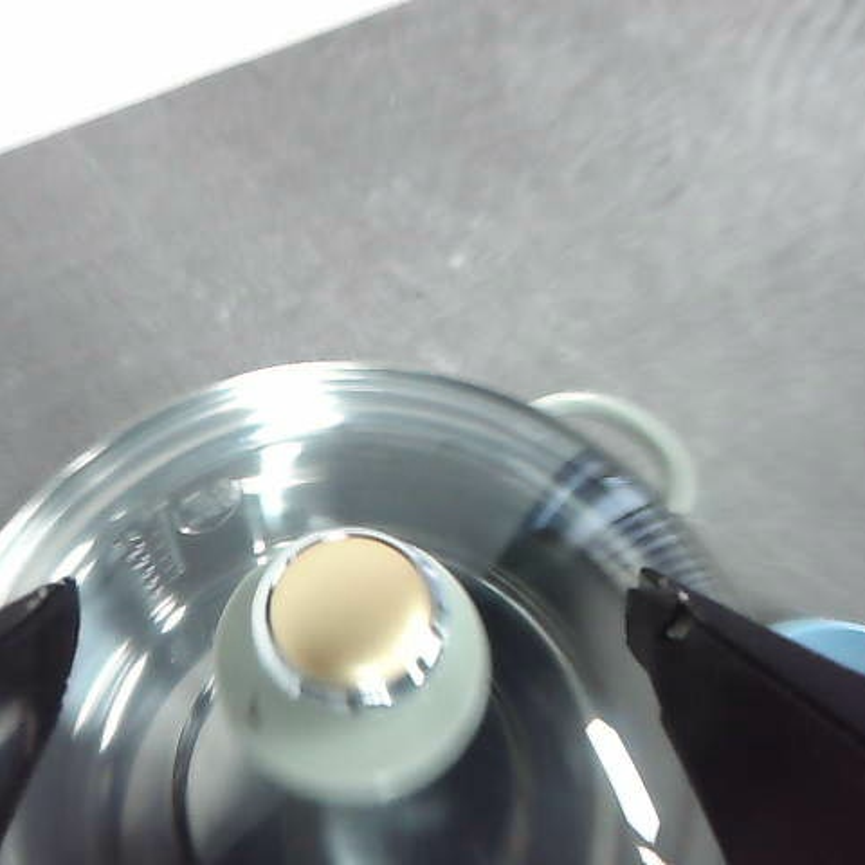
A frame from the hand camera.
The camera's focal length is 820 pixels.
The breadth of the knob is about 0.066 m.
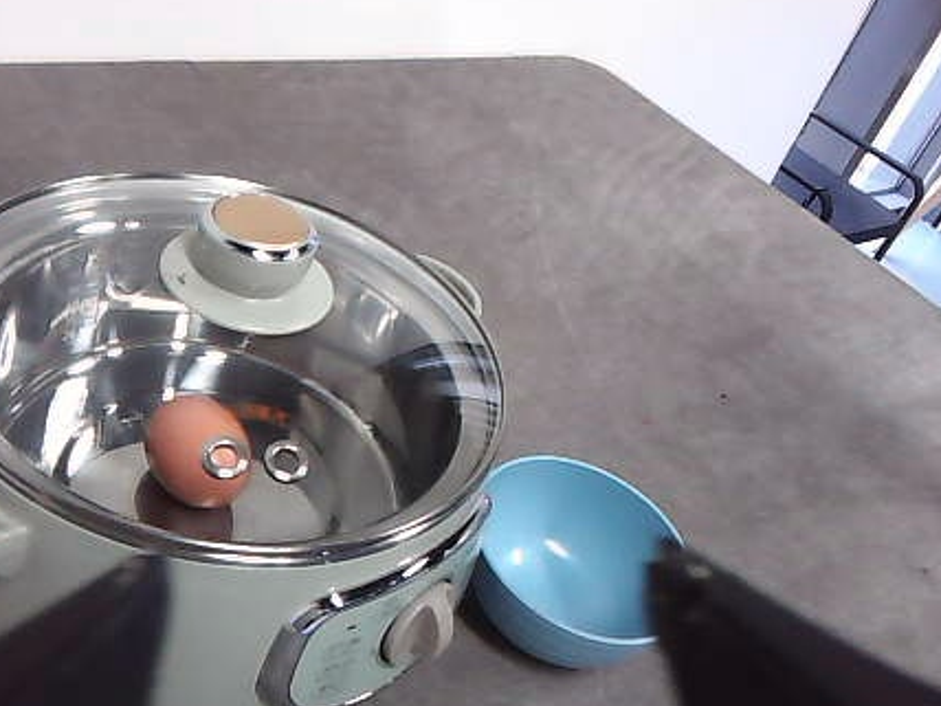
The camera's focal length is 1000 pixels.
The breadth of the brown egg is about 0.047 m.
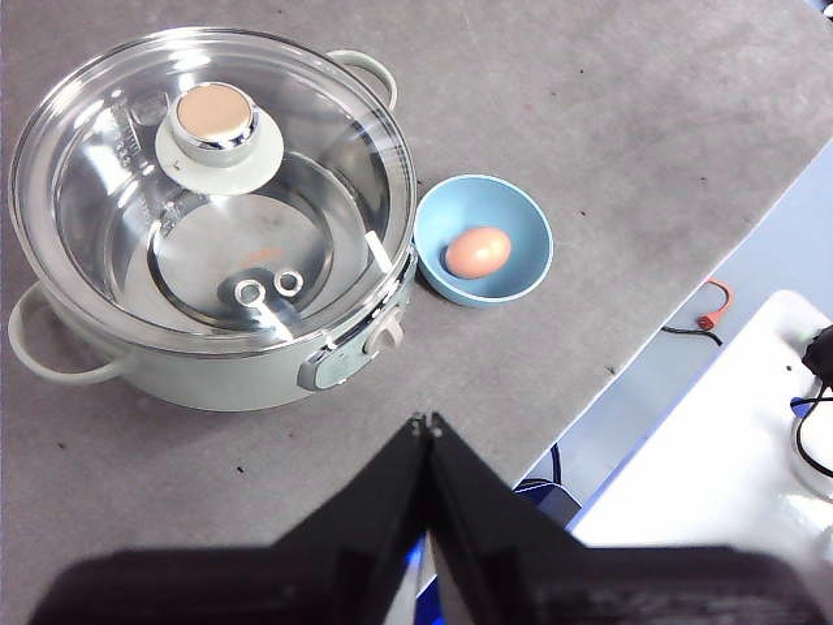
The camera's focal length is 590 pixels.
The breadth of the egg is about 0.054 m.
